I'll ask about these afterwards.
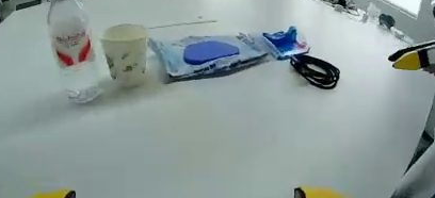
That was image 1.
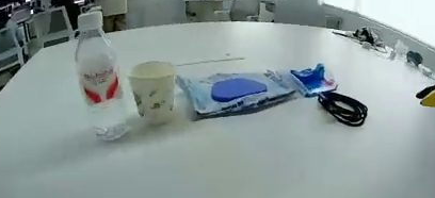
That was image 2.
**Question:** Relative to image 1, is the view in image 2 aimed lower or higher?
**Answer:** Higher.

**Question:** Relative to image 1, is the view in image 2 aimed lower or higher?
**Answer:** Higher.

